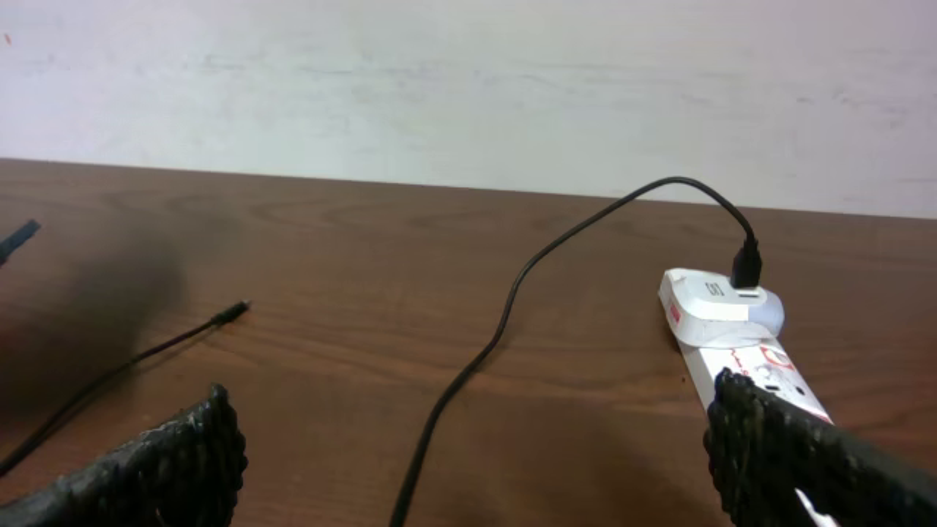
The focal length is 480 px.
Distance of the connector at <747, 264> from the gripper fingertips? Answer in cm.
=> About 29.6 centimetres.
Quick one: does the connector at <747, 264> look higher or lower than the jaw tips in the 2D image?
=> Higher.
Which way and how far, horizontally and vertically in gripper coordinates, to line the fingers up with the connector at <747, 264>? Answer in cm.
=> 19.0 centimetres right, then 6.3 centimetres down.
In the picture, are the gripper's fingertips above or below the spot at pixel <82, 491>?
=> Above.
